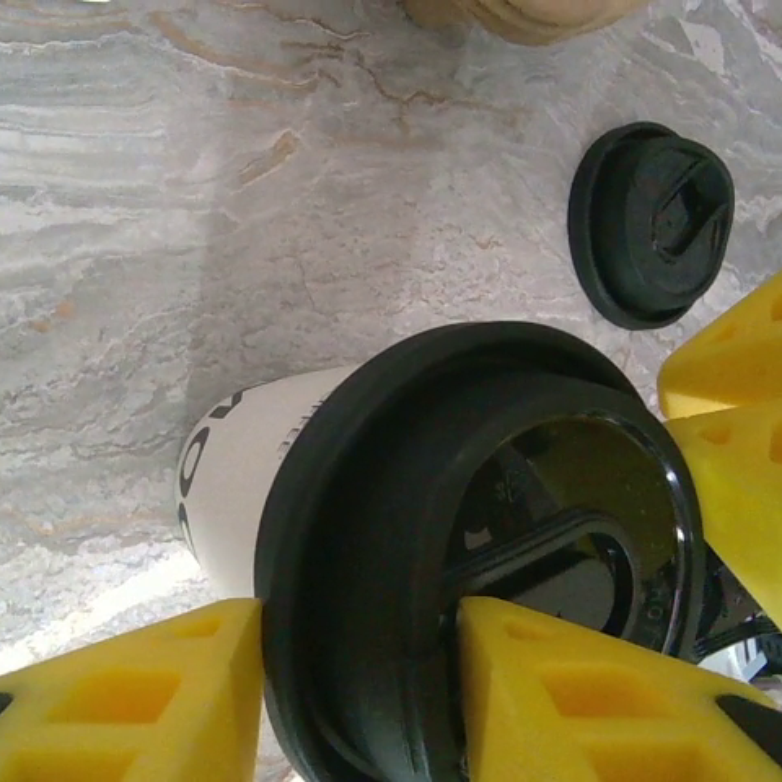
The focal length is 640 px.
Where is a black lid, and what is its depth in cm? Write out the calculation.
Location: (654, 196)
Opposite edges: (622, 326), (671, 130)
Size in pixels = √((671 - 622)² + (326 - 130)²) = 202 px
Actual size ≈ 8.3 cm
Depth = focal length × actual size / size in pixels = 640 × 8.3 / 202 = 26.3 cm
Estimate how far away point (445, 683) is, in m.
0.082
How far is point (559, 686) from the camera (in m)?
0.070
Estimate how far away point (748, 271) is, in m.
0.330
